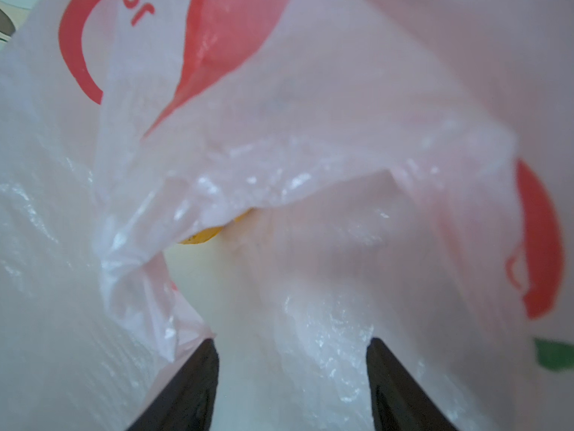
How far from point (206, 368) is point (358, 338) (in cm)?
7.5

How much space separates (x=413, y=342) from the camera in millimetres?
109

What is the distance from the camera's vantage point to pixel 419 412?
0.206 ft

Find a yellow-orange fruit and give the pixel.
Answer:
(204, 235)

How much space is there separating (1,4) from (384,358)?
66.8 centimetres

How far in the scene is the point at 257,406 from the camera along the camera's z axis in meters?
0.169

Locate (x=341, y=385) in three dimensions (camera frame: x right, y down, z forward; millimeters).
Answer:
(28, 80, 129)

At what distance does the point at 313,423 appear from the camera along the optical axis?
138 millimetres

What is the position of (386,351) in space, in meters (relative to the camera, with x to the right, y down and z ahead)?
(0.033, 0.042, 0.085)

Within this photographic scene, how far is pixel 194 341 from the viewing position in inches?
7.08

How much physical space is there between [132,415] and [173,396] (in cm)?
13.7

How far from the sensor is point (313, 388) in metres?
0.140

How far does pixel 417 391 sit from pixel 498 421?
0.149 ft

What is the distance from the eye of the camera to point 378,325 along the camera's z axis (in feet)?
0.394

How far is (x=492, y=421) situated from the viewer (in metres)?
0.087
